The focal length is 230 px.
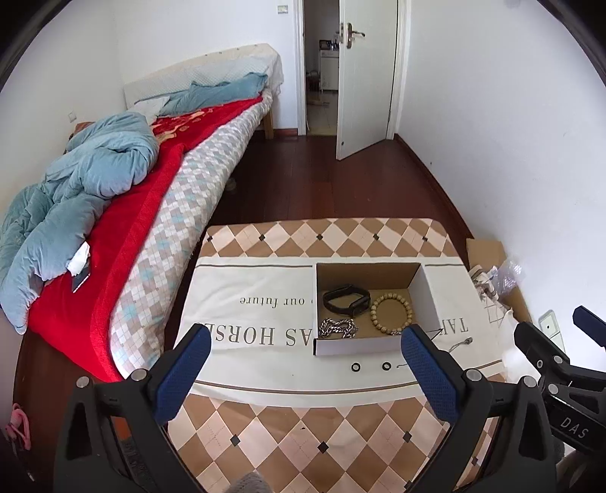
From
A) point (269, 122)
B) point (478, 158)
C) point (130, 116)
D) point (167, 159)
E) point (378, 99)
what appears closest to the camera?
point (167, 159)

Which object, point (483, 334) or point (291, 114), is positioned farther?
point (291, 114)

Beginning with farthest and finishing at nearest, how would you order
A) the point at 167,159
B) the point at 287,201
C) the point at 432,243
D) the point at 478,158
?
1. the point at 287,201
2. the point at 478,158
3. the point at 167,159
4. the point at 432,243

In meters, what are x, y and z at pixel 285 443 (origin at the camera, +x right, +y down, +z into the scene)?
(-0.026, 0.250, 0.239)

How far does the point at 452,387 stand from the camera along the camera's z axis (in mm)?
59

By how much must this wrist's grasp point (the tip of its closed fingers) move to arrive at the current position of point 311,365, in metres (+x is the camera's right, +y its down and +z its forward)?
(0.010, 0.123, 0.186)

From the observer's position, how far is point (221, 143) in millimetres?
826

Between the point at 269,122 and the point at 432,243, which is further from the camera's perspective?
the point at 269,122

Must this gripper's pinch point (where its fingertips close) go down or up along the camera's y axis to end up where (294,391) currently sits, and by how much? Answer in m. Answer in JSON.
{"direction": "down", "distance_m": 0.155}

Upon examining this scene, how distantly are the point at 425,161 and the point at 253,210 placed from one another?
130.5 centimetres

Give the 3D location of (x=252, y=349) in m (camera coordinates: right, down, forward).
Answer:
(-0.081, 0.141, 0.334)

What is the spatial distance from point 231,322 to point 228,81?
1.982 metres

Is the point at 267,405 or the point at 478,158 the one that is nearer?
the point at 267,405

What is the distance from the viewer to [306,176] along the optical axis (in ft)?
4.945

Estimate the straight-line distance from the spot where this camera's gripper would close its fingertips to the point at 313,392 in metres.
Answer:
0.223

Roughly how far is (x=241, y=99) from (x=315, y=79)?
3.383 meters

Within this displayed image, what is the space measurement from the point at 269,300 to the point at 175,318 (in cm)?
25.2

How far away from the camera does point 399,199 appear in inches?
52.60

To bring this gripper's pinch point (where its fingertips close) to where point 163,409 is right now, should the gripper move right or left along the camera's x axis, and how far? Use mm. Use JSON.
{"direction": "left", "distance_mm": 48}

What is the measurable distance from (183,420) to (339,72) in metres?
1.724

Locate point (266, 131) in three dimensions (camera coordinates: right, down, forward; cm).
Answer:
(-35.7, -116.8, 192.4)

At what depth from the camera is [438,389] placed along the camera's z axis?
0.066 meters

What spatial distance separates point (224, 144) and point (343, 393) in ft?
3.075

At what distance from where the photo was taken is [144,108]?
1.381 meters

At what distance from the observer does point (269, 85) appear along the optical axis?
1.533m

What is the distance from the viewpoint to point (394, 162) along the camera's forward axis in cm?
166.5

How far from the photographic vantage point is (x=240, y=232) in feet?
1.631
